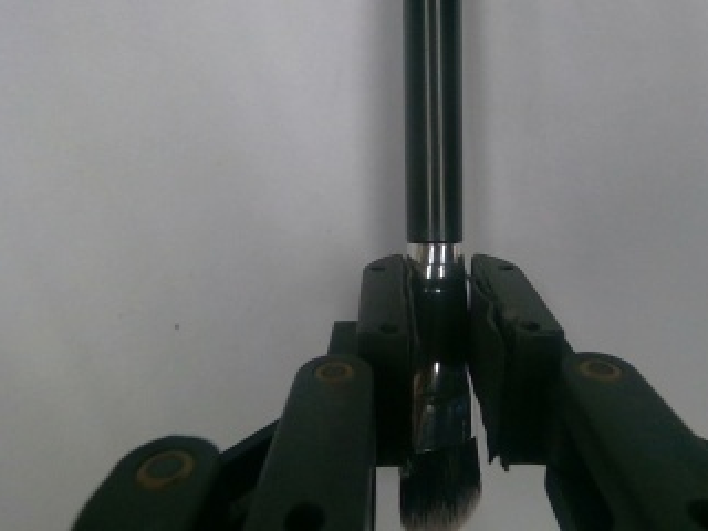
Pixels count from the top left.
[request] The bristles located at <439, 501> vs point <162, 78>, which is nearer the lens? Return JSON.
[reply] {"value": "bristles located at <439, 501>"}
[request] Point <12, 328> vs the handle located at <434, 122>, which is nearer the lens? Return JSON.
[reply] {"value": "handle located at <434, 122>"}
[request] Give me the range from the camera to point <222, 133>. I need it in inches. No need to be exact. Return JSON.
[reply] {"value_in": 5}
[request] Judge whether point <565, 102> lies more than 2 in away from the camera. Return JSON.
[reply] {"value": true}
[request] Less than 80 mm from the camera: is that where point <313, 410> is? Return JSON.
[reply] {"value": true}
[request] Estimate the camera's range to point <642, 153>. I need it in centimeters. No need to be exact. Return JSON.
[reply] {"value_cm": 11}
